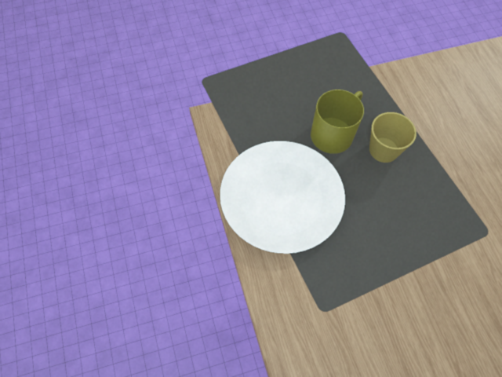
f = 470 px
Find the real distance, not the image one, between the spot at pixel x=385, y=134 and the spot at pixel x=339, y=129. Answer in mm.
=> 149
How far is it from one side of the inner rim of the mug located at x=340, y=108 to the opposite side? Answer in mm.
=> 93
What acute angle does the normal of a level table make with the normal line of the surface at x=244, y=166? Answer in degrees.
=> 22
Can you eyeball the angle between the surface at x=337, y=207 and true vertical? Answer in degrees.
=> 67
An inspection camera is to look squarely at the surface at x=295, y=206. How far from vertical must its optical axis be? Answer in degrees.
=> 0
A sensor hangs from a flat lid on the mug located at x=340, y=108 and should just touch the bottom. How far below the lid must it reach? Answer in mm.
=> 95
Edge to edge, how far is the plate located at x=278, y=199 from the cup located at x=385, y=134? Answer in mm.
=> 93
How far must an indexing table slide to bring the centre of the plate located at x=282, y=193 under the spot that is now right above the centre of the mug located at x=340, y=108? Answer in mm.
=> 193
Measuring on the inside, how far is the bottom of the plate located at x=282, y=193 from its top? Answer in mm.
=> 16
